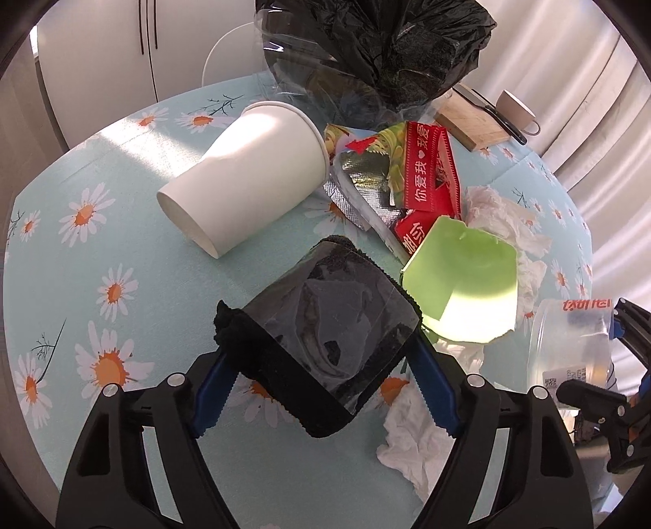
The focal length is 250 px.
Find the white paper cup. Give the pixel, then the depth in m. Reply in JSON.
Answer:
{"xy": [248, 175], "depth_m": 0.117}

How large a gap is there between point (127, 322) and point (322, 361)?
0.13 metres

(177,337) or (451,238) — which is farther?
(451,238)

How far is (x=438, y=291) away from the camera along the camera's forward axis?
0.16m

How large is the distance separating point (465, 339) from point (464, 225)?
0.09m

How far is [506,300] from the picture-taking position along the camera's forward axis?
0.13m

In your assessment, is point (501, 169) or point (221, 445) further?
point (501, 169)

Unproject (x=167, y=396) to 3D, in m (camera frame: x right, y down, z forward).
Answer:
(-0.051, 0.043, 0.061)

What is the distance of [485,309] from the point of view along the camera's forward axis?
136 millimetres

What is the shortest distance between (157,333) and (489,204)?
277 millimetres

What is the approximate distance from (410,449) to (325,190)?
0.630ft

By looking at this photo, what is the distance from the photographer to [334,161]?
0.15m

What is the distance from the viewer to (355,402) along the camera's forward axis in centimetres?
7.9

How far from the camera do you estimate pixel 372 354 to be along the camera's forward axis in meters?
0.09

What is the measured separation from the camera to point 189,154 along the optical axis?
0.18 m

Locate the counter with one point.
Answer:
[73,285]

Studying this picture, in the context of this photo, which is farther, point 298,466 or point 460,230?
point 460,230

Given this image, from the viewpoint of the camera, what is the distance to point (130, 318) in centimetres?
11.9

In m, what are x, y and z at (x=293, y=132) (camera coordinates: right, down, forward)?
(-0.018, -0.076, 0.130)
